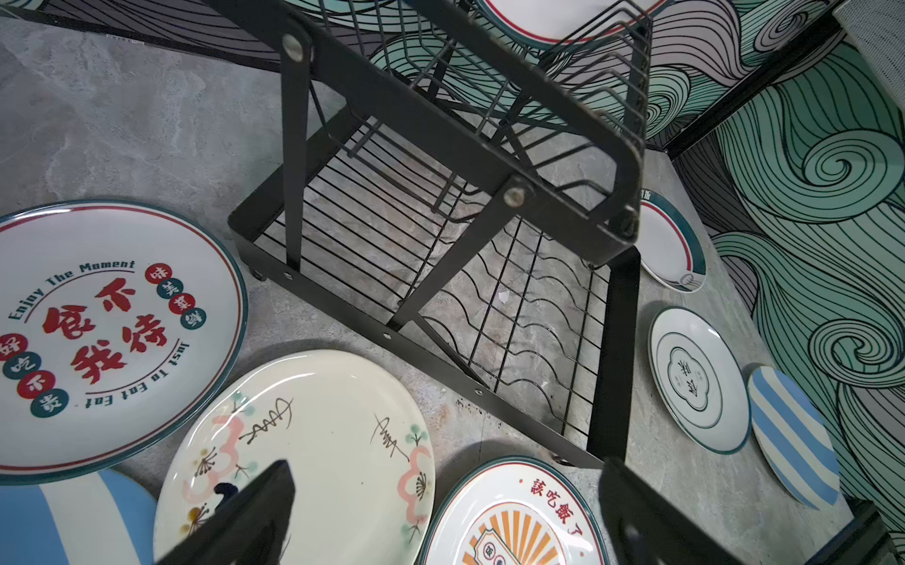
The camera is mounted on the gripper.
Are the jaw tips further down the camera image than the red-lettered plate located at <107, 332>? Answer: Yes
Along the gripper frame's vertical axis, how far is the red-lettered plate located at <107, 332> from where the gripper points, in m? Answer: Down by 0.051 m
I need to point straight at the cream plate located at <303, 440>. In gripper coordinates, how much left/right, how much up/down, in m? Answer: Left by 0.120 m / down by 0.141 m
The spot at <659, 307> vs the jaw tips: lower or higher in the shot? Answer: Higher
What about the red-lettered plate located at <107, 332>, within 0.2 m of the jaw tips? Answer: No
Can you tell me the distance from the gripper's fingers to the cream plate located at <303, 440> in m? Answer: 0.225 m
